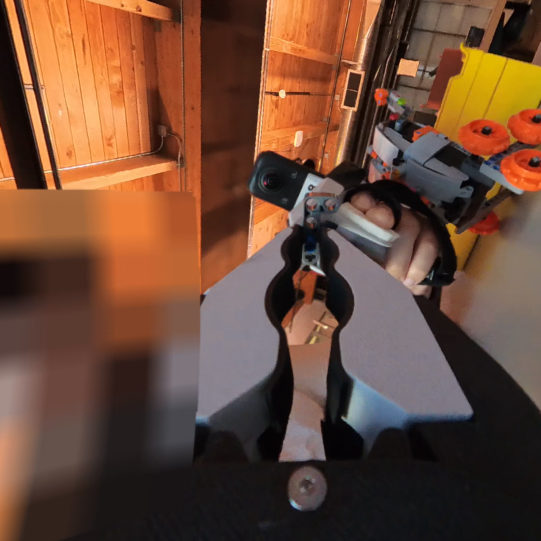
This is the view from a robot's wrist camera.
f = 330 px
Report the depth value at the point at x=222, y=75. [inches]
Estimated at 114.8 in.
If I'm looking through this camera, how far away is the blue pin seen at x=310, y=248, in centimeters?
Around 14.5 cm.
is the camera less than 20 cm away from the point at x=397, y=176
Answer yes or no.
No
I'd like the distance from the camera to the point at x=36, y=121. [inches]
It's 94.5 in away.
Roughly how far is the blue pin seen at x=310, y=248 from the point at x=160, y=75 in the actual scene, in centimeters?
That's roughly 371.0 cm.
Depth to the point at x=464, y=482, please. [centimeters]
I'd estimate 4.9 cm.
